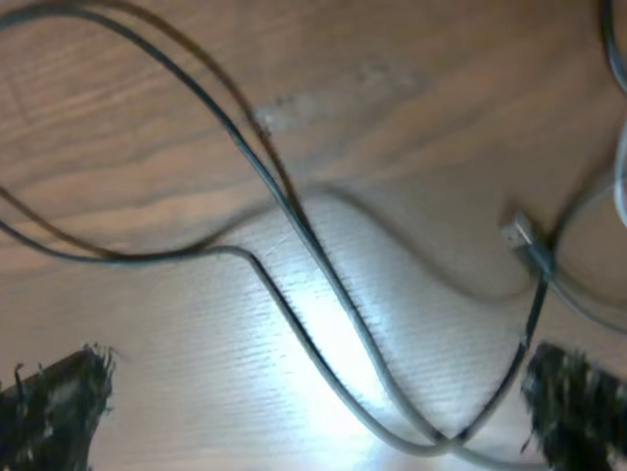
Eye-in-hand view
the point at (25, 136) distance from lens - 9 in.
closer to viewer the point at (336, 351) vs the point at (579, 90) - The point at (579, 90).
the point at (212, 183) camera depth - 9 in.
